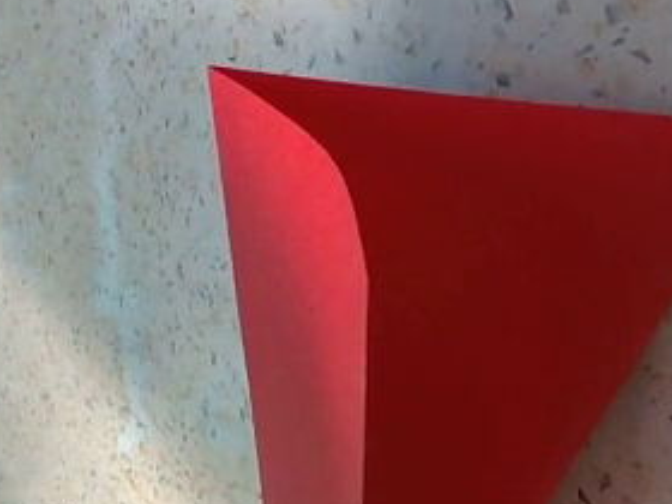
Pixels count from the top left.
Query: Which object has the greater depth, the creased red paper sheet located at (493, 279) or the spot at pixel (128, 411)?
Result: the spot at pixel (128, 411)
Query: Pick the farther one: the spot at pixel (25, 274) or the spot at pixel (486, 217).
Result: the spot at pixel (25, 274)
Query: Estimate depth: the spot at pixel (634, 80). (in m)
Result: roughly 0.120 m
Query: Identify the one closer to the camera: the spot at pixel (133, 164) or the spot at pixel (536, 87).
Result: the spot at pixel (536, 87)
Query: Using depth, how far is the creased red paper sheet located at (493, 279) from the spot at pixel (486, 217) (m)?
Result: roughly 0.007 m
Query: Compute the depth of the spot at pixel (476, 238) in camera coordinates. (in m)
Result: roughly 0.101 m
